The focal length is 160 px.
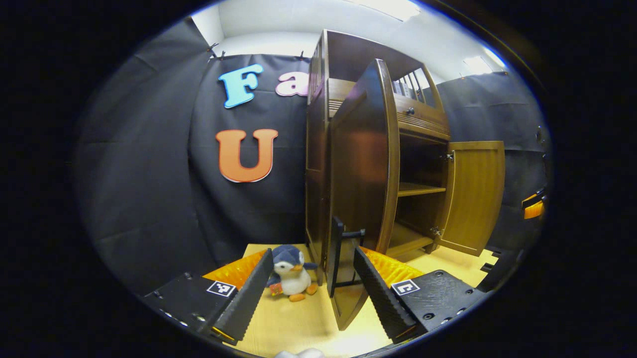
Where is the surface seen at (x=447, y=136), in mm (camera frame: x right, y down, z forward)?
(528, -203, 453)

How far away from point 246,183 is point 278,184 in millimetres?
156

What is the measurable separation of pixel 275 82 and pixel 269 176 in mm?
587

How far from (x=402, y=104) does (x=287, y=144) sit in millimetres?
544

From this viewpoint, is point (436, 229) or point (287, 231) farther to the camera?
point (287, 231)

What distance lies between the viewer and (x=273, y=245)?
29.34 inches

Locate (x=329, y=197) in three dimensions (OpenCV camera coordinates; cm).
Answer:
(3.1, 4.2, 37.1)

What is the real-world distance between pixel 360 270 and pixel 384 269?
3.0 centimetres

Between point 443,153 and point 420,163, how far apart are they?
0.150 metres

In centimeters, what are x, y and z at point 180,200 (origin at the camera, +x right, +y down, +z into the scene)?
(-55.8, 8.7, 47.9)

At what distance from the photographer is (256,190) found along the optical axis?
0.716m

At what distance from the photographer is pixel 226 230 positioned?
0.686 meters

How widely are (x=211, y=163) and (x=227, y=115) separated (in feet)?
0.918

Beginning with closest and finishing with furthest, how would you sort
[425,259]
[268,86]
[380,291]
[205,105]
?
[380,291] → [425,259] → [205,105] → [268,86]

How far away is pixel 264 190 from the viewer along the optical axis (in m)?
0.728

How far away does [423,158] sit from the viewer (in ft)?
2.039

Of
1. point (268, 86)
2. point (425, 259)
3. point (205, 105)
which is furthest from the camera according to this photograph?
point (268, 86)

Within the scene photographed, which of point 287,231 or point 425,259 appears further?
point 287,231

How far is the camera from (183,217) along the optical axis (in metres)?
0.480

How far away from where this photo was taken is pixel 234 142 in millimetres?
660

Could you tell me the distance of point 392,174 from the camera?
12.6 cm

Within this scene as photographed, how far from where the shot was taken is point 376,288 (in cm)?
7.4

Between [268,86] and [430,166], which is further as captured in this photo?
[268,86]
